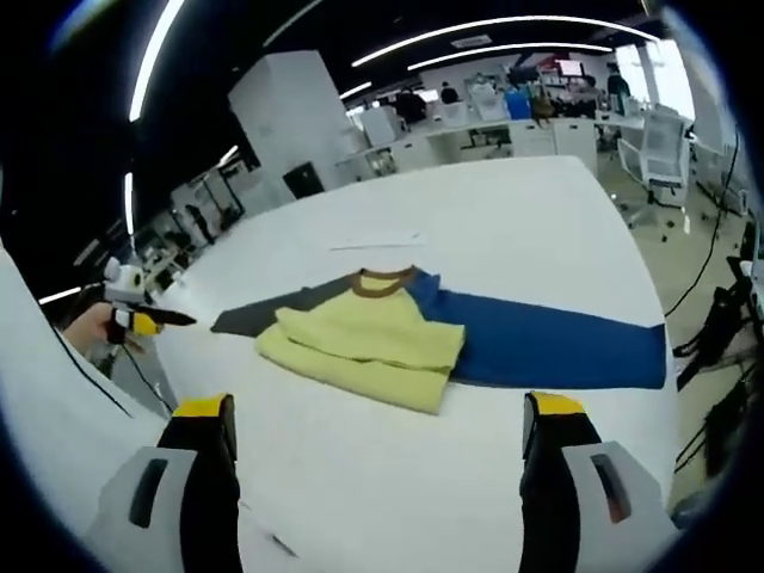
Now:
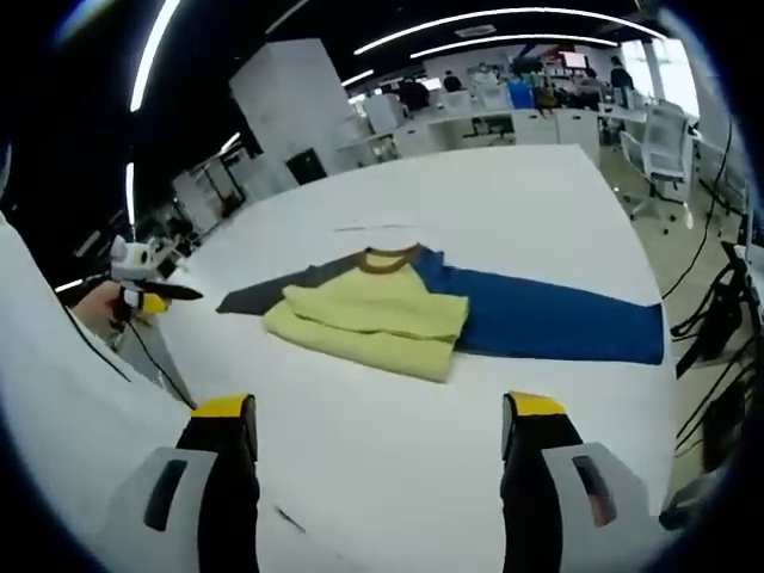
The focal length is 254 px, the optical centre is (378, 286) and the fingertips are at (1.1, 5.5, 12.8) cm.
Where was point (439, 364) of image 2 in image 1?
[433, 396]
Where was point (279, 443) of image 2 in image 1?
[271, 471]
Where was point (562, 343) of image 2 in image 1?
[562, 371]
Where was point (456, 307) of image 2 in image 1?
[452, 335]
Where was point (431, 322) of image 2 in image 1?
[425, 351]
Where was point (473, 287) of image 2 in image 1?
[469, 312]
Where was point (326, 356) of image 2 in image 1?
[318, 384]
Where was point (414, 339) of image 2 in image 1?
[408, 369]
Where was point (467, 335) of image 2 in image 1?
[462, 365]
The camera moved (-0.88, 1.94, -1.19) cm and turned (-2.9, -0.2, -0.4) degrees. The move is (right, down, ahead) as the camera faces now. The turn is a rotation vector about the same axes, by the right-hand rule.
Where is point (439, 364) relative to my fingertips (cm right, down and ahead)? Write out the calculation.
Match in image 1: (433, 396)
Lens distortion: too large to triangulate
Depth by eye ≈ 27.3 cm
Right of the camera ≈ 7.0 cm
Down from the camera ≈ 8.8 cm
Offset = (right, down, depth) − fingertips = (7.0, 8.8, 27.3) − (1.1, 5.5, 12.8) = (5.9, 3.3, 14.5) cm
Between the fingers? no
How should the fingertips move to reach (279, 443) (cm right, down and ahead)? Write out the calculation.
Match in image 1: (271, 471)
Lens distortion: too large to triangulate
Depth by eye ≈ 26.7 cm
Right of the camera ≈ -12.8 cm
Down from the camera ≈ 20.5 cm
Offset = (right, down, depth) − fingertips = (-12.8, 20.5, 26.7) − (1.1, 5.5, 12.8) = (-13.9, 15.0, 13.9) cm
Between the fingers? no
